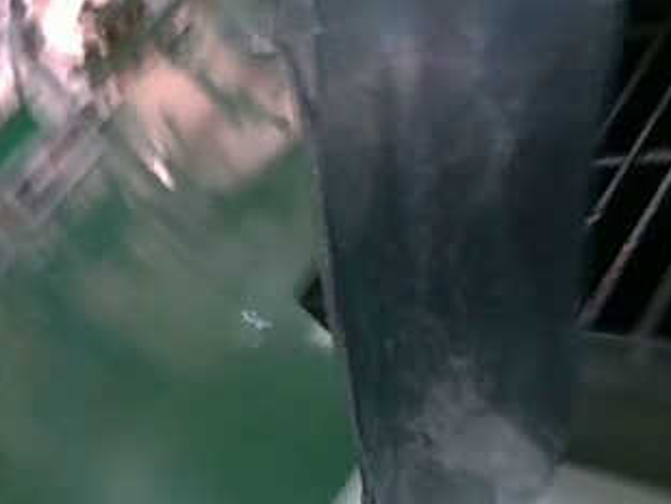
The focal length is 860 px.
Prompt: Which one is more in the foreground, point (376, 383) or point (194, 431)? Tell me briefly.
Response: Looking at point (376, 383) and point (194, 431), what sits nearer the lens is point (376, 383).

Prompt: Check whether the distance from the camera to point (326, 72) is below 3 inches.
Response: no

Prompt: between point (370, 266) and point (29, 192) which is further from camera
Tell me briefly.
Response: Of the pair point (370, 266) and point (29, 192), the one farther out is point (29, 192).

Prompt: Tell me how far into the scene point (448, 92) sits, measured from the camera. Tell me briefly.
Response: Point (448, 92) lies at roughly 6.6 inches from the camera.

